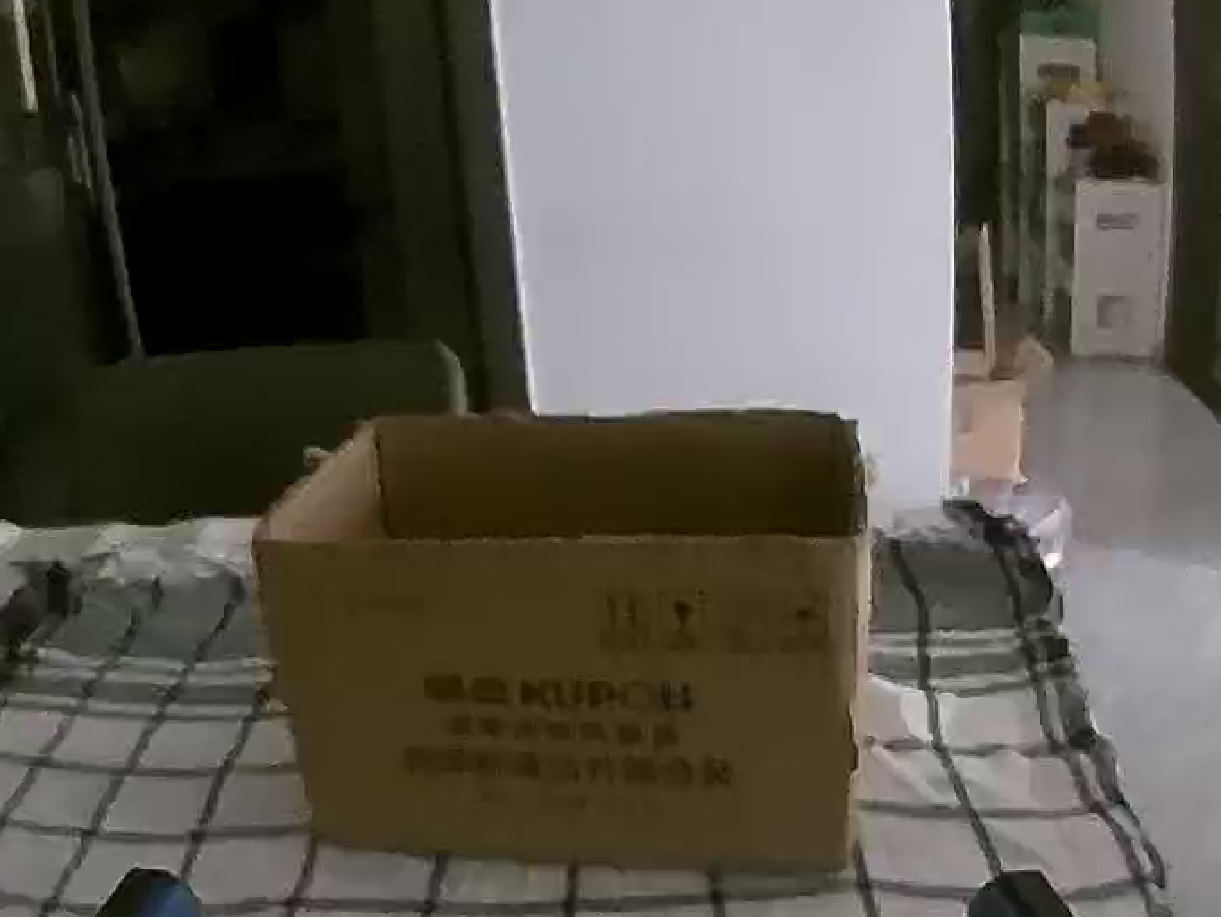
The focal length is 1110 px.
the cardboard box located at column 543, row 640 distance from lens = 39.9 cm
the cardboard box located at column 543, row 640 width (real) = 22.5 cm
